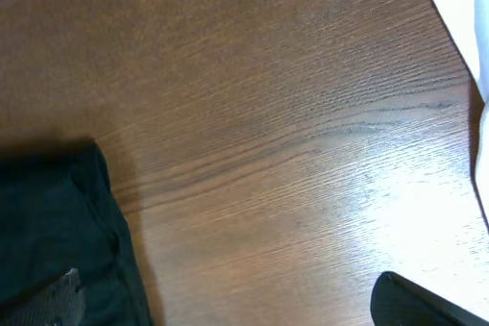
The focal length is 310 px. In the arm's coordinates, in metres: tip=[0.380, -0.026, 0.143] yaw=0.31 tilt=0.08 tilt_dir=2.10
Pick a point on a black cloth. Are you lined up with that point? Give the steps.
Black cloth: pixel (25, 220)
Going straight down, the gripper lands at: (231, 149)
Gap right in the picture ≈ -0.169 m
Gap up in the picture ≈ -0.060 m
Picture right, in the arm's axes = (cos(yaw), sin(yaw)) = (cos(0.31), sin(0.31)) = (0.952, 0.305)
Picture up, in the arm's axes = (-sin(yaw), cos(yaw)) = (-0.305, 0.952)
Move = gap right · picture right + gap up · picture up = -0.169 · (0.952, 0.305) + (-0.060) · (-0.305, 0.952) = (-0.143, -0.109) m
Target = tip + move = (0.380, -0.026) + (-0.143, -0.109) = (0.237, -0.135) m
Length of the move = √((-0.143)² + (-0.109)²) = 0.180 m
Lined up (within 0.02 m)? 0.180 ≥ 0.02, so no
